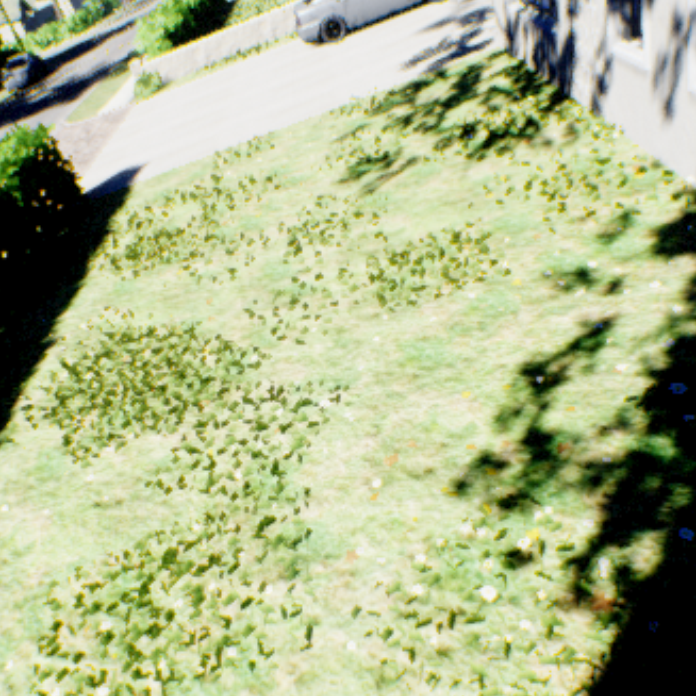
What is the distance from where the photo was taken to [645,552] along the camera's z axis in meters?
4.11

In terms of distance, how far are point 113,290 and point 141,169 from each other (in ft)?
21.6

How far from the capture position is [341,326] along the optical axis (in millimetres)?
7332

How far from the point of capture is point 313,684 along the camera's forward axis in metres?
3.96

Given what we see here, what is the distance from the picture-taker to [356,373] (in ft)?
21.4

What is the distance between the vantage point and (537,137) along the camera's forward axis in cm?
991

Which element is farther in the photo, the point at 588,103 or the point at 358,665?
the point at 588,103

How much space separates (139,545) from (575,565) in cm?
335

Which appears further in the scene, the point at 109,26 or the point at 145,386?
the point at 109,26

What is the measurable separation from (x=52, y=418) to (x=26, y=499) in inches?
49.5

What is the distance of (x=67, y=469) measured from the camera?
21.9ft

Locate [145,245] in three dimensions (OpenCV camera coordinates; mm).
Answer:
(-3444, -1700, 11484)

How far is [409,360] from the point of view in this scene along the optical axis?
6.45 m

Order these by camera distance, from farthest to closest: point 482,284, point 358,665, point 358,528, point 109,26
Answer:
point 109,26, point 482,284, point 358,528, point 358,665

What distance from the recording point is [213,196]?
490 inches

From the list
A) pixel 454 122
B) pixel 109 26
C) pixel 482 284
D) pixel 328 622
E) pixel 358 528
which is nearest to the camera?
pixel 328 622

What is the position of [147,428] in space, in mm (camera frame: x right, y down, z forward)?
(-2071, 844, 6834)

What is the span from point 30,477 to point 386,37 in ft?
51.6

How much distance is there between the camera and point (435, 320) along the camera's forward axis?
688cm

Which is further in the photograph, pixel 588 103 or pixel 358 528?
pixel 588 103

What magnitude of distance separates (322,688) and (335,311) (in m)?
4.39

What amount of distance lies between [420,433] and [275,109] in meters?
12.5

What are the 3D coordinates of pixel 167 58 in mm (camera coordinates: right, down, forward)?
(-6490, -10178, 24719)
